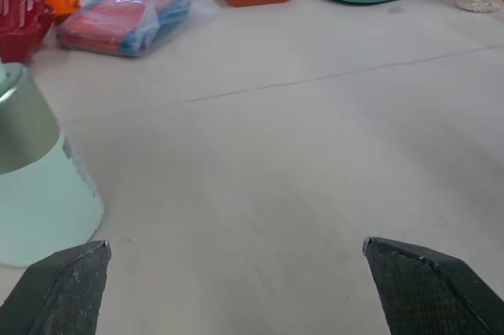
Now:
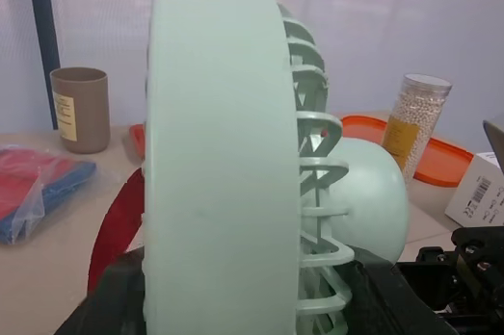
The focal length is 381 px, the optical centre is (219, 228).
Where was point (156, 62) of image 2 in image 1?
out of view
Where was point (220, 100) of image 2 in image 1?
out of view
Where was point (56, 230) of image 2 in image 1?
[169, 48]
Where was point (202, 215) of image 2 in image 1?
out of view
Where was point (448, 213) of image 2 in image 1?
out of view
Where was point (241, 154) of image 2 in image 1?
out of view
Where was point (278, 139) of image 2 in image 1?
out of view
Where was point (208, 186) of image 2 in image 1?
out of view
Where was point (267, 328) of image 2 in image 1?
out of view
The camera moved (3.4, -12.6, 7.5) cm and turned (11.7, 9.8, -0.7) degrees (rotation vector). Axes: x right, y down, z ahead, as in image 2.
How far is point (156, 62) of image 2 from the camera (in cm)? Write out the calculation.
Same point in image 1: out of view, so can't triangulate
Depth by eye ≈ 6.4 cm
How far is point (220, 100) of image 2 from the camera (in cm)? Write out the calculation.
Same point in image 1: out of view, so can't triangulate
Depth by eye ≈ 6.3 cm
